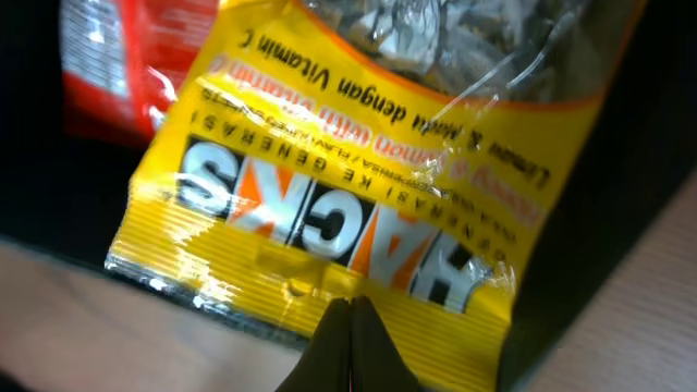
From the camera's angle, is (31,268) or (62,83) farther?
(31,268)

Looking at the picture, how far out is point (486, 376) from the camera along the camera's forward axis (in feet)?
0.313

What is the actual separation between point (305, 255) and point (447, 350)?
4.7 cm

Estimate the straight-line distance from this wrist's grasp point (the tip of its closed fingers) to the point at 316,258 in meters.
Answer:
0.019

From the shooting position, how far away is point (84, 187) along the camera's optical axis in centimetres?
13.8

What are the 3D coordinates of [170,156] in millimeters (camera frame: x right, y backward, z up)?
(-47, -95, 10)

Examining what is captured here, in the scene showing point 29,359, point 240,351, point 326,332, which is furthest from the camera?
point 29,359

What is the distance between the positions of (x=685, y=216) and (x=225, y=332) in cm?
23.9

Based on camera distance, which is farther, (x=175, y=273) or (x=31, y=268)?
(x=31, y=268)

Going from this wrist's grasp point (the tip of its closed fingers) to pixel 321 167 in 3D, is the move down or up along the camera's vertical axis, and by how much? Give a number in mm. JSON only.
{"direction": "up", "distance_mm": 42}

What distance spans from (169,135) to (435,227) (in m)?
0.076

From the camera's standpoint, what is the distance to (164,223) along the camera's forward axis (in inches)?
3.89

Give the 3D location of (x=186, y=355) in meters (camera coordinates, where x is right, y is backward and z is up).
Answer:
(-0.107, -0.238, -0.110)

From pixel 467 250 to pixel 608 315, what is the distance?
4.67 inches

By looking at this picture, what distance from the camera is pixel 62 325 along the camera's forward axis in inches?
9.93

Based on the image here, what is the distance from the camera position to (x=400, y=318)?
9.8cm

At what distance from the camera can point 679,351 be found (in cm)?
16.4

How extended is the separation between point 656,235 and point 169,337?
27.3 cm

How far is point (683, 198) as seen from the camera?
13.7cm

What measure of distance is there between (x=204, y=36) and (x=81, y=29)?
0.160 ft

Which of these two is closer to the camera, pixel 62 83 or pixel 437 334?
pixel 437 334

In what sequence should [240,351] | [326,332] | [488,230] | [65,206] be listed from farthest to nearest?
[240,351] → [65,206] → [488,230] → [326,332]

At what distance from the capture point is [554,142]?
93 millimetres

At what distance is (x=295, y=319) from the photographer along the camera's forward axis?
0.098 meters

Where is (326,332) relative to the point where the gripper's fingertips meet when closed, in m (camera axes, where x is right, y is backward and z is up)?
(-0.004, 0.020, 0.005)

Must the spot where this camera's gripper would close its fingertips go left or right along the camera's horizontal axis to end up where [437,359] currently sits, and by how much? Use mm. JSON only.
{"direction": "right", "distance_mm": 25}

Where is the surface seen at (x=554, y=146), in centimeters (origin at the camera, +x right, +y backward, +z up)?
(5.5, -9.3, 1.3)
